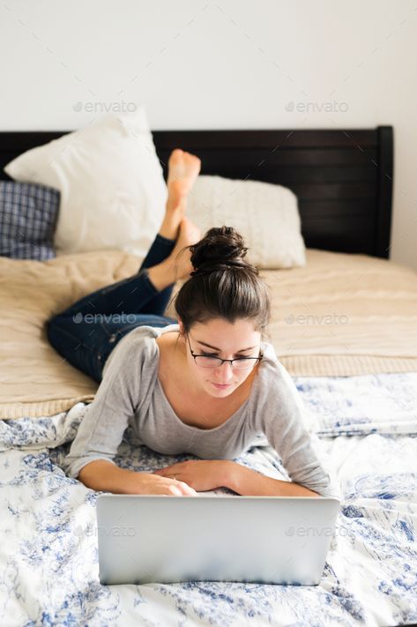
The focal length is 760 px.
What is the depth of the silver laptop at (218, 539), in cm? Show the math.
Endpoints: (97, 539), (332, 540)
Real size: about 33.6 cm
Apparent size = sqrt((332 - 97)^2 + (540 - 539)^2) = 235 px
Distance from the camera = focal length * real size / apparent size = 760 * 33.6 / 235 = 108.7 cm
